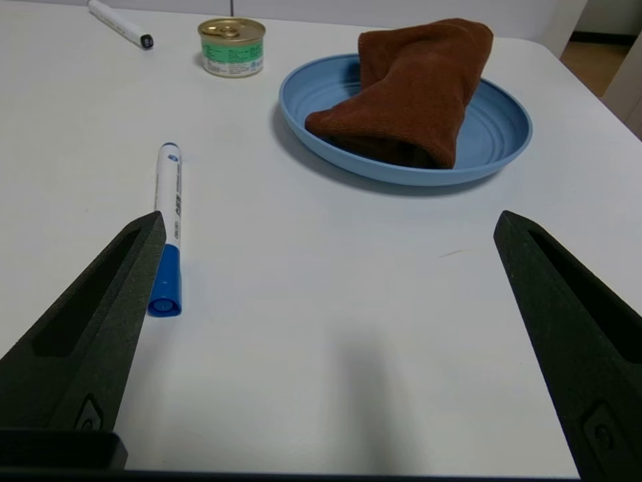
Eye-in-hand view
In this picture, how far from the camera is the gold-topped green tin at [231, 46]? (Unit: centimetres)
40.5 centimetres, roughly.

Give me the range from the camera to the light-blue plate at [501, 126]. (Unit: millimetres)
Roughly 375 millimetres from the viewpoint.

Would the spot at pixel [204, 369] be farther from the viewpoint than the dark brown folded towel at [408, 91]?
no

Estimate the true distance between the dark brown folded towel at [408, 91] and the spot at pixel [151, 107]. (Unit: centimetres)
Approximately 21.9 centimetres.

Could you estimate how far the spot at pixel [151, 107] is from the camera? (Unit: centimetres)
37.3 centimetres or so.

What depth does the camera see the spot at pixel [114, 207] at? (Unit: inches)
Its depth is about 10.8 inches.

